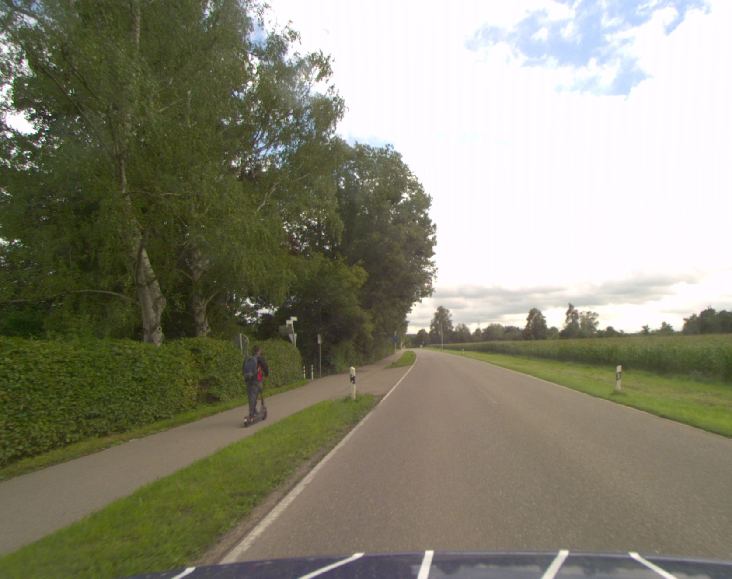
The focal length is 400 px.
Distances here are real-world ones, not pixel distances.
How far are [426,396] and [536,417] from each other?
495 centimetres

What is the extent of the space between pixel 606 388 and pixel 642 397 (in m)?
2.87

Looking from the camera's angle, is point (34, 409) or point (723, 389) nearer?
point (34, 409)

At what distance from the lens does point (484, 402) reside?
1044 cm

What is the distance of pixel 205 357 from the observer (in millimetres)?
14028

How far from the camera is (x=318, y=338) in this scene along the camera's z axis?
30302mm

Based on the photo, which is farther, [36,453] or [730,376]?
[730,376]

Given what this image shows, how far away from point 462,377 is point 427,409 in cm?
911

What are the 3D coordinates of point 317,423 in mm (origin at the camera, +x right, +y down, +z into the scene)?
(-1052, 3070, 9119)

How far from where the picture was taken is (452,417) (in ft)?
28.1

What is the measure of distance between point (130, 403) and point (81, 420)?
138cm

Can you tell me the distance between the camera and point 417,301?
138 ft

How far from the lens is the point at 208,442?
30.3 ft

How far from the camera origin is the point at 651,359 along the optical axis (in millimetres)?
19002

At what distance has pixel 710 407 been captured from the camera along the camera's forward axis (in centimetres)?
880

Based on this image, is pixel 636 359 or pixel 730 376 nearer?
pixel 730 376

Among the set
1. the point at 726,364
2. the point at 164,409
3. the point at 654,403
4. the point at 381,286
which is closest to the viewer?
the point at 654,403

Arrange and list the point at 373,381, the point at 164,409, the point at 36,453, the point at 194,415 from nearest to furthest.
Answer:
the point at 36,453 → the point at 164,409 → the point at 194,415 → the point at 373,381

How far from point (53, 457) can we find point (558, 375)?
18.0m

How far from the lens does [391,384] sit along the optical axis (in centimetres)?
1804

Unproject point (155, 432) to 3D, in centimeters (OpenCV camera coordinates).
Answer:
(-521, 363, 1063)

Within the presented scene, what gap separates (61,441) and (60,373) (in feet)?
4.39

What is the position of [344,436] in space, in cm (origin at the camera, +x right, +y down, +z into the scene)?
(-39, 288, 767)
